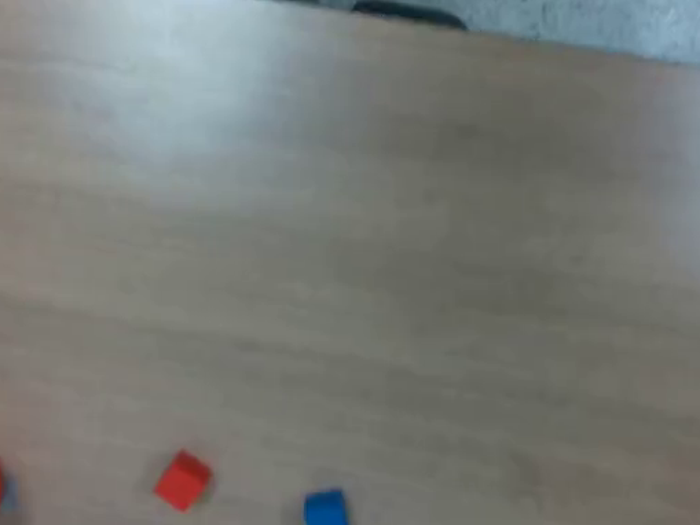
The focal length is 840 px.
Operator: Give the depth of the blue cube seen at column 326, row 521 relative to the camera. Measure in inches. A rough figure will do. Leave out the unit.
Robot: 21
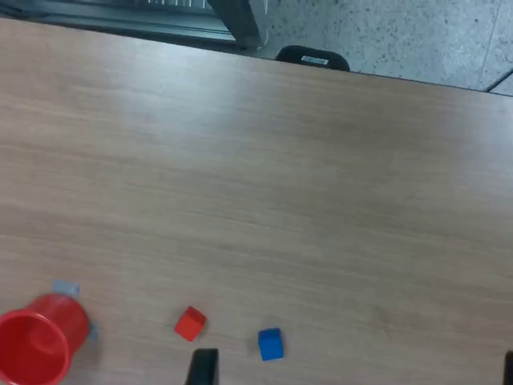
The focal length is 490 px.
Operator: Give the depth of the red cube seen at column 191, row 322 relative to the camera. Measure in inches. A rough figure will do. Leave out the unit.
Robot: 22
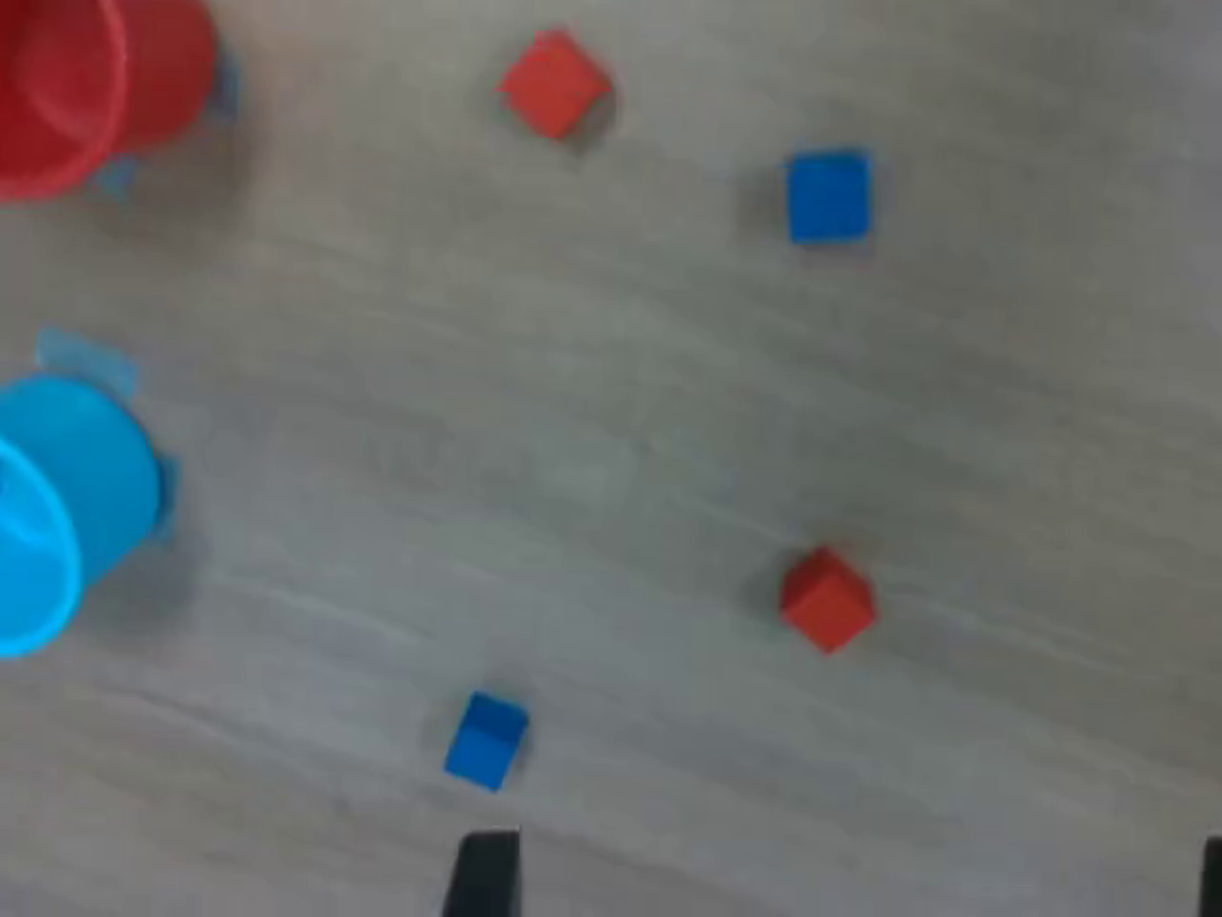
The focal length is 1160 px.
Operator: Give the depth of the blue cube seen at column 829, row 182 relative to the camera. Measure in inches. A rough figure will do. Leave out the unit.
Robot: 15
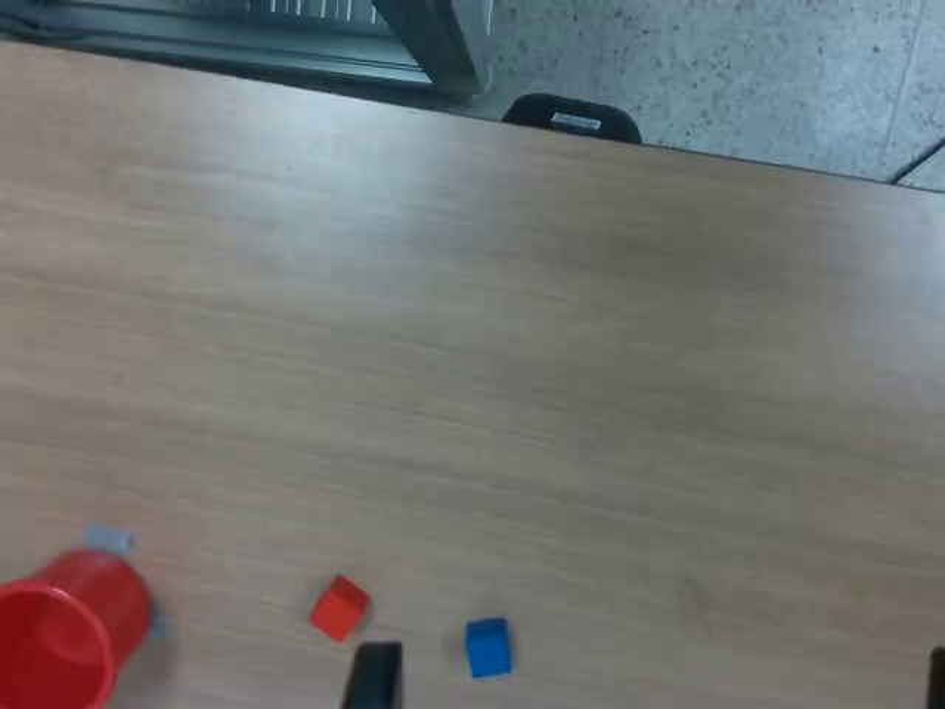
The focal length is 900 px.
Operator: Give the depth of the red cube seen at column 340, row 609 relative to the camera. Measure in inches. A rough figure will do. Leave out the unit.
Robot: 22
